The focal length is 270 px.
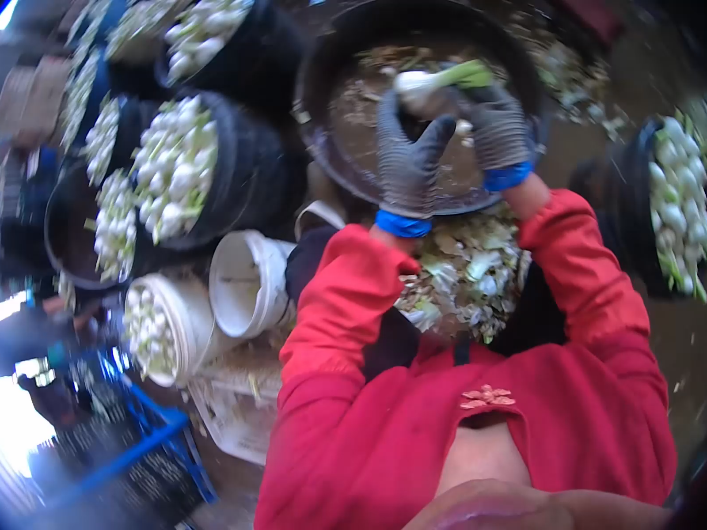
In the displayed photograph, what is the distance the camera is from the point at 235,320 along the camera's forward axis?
0.716 metres

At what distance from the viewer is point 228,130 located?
1.404ft

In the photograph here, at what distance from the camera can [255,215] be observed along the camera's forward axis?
25.39 inches

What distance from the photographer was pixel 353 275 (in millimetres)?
298

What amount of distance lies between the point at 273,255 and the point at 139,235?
1.306 feet

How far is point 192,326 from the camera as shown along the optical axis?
2.051ft

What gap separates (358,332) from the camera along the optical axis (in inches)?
11.85

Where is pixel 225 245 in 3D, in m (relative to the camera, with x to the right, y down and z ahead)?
(-0.348, -0.053, 0.681)

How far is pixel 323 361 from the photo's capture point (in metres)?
0.272

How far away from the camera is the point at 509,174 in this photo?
24.1 cm

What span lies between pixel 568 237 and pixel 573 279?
0.161ft

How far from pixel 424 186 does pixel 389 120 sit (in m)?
0.083

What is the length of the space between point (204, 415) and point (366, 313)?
3.021 feet

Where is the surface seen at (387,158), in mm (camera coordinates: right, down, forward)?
(36, -111, 268)

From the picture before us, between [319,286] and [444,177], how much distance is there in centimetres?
46.9

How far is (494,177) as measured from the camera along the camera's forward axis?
258 mm

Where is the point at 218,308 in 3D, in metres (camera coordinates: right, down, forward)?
(-0.382, 0.124, 0.699)
